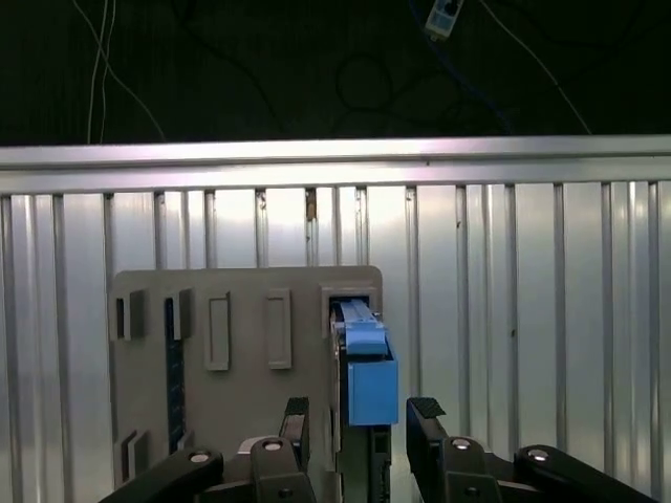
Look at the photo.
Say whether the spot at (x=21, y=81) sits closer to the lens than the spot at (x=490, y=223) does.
no
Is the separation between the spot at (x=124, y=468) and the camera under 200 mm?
no
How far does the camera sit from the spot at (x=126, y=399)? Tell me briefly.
It's roughly 322 mm from the lens.
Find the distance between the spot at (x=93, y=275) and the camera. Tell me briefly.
The camera is 327 mm from the spot at (x=93, y=275).
